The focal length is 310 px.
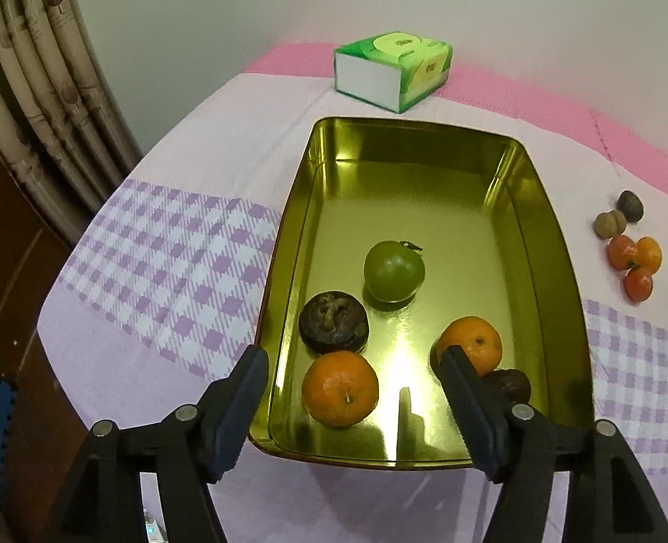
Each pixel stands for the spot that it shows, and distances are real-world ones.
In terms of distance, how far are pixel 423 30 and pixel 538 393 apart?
515 mm

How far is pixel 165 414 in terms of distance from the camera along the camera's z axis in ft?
0.55

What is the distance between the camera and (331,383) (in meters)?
0.14

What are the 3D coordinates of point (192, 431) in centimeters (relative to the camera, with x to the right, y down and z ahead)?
(-3.8, 4.3, 6.9)

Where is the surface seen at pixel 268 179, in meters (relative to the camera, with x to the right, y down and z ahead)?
(-0.058, -0.081, 0.263)

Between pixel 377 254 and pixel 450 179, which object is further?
pixel 450 179

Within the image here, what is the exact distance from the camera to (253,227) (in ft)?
0.77

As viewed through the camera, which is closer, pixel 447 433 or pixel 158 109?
pixel 447 433

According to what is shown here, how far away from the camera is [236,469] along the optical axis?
5.90 inches

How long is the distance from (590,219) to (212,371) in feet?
1.15

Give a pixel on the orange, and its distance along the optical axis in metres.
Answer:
(339, 386), 0.140 metres

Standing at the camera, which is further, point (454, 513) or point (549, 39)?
point (549, 39)

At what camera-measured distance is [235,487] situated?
0.473ft

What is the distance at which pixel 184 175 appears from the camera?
0.28 m

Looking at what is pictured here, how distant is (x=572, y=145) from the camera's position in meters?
0.29

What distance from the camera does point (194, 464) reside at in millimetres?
58

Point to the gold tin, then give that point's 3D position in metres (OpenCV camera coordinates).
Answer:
(566, 289), at (0.140, 0.011, 0.151)

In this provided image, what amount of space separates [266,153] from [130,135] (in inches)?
36.62

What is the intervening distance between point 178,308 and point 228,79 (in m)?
0.61
